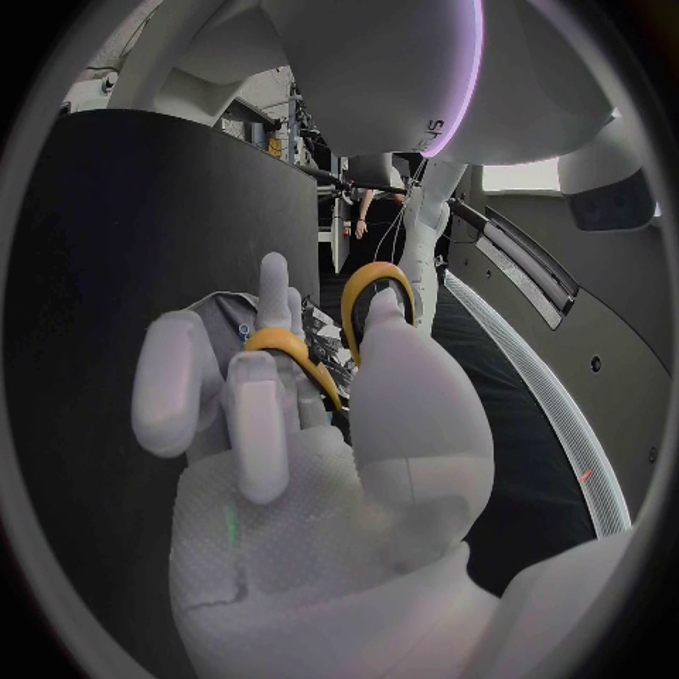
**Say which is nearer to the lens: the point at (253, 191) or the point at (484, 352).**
The point at (253, 191).

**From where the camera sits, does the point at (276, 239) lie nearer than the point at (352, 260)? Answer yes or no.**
Yes.

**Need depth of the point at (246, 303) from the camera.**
32.4 centimetres.

